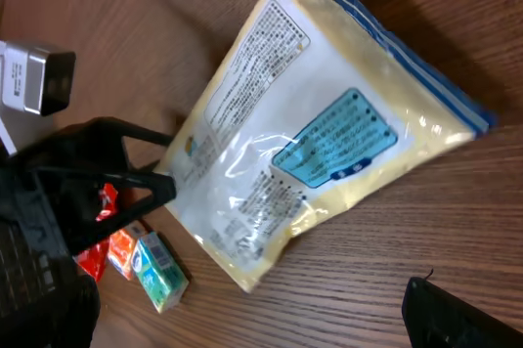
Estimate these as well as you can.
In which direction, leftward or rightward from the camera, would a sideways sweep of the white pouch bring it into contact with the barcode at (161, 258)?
leftward
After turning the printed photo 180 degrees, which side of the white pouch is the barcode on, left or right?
right
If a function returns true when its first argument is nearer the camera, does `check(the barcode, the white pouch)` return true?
no
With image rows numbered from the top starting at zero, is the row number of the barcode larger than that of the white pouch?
yes
